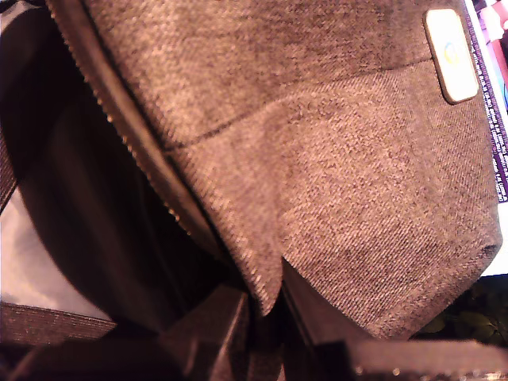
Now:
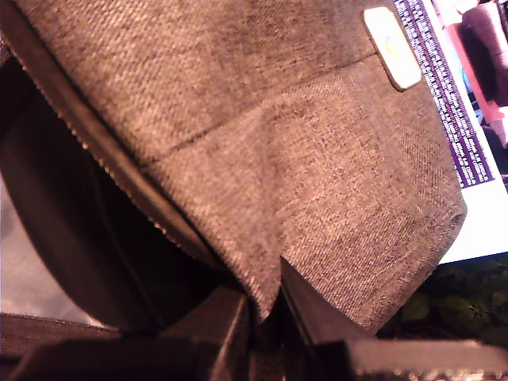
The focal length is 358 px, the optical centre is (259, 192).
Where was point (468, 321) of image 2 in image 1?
[487, 338]
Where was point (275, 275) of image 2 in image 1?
moved
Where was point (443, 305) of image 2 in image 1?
[459, 321]
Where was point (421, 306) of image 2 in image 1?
[437, 320]
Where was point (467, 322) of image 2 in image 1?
[484, 339]
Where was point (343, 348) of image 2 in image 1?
on the gripper
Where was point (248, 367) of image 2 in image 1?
on the gripper
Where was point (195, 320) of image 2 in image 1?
on the gripper
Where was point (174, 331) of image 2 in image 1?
on the gripper
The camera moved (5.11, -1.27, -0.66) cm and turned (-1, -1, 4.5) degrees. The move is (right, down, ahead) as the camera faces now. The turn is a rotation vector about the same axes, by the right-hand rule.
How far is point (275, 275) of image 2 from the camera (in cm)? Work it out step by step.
Match in image 1: it moved, so can't triangulate
Depth ≈ 10.6 cm
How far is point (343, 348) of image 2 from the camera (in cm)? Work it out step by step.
Match in image 1: it moves with the camera, so can't triangulate
Depth ≈ 5.7 cm
